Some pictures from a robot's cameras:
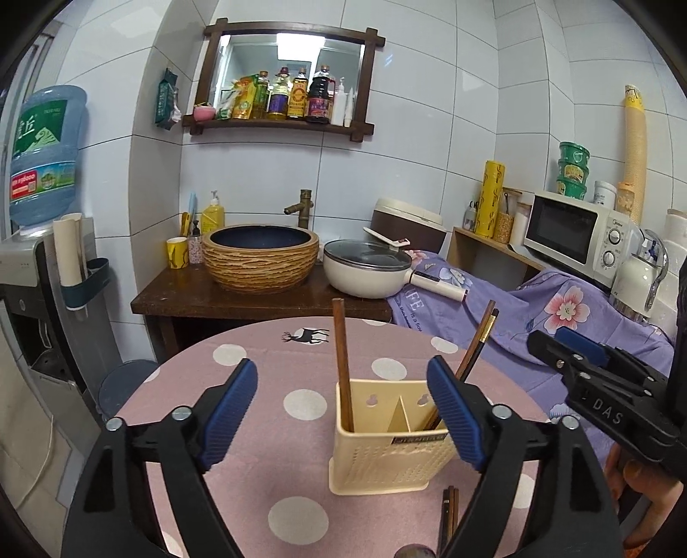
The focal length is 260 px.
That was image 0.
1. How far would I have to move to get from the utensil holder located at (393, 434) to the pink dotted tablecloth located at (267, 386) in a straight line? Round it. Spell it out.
Thirty centimetres
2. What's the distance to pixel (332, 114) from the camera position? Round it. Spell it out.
Eighty-four centimetres
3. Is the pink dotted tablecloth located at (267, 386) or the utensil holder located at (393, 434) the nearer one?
The utensil holder
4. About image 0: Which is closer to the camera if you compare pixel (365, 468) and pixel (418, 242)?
Pixel (365, 468)
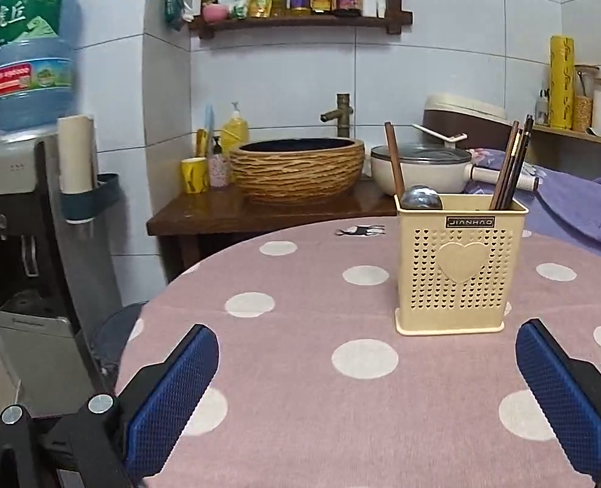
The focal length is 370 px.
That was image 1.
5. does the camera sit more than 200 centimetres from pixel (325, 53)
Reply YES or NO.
NO
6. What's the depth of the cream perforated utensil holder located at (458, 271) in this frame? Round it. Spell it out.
Thirty-eight centimetres
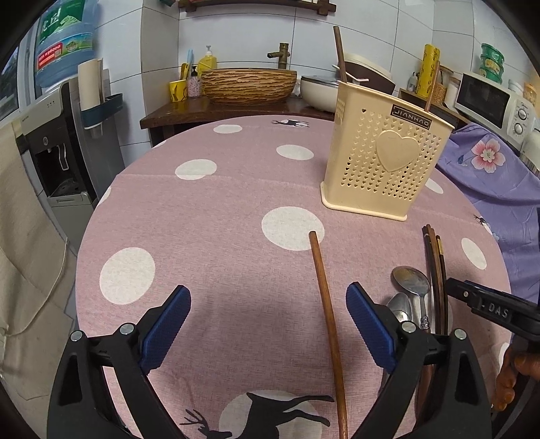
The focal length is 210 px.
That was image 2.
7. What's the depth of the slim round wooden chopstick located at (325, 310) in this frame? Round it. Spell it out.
Sixteen centimetres
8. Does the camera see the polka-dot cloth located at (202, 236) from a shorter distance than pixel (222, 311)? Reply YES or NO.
NO
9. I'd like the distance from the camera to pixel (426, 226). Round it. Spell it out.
Twenty-four centimetres
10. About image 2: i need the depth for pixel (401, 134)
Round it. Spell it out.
Seventeen centimetres
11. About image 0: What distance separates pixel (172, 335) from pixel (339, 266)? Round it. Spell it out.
Fifty-six centimetres
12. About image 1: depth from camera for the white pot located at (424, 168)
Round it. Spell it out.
Eighty-seven centimetres
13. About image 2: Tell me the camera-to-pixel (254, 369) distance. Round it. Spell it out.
Thirteen centimetres
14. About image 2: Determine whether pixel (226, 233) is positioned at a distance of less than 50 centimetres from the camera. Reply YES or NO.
YES
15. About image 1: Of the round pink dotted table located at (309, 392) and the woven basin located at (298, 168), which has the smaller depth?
The round pink dotted table
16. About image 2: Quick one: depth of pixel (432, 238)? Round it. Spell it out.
Twenty-two centimetres
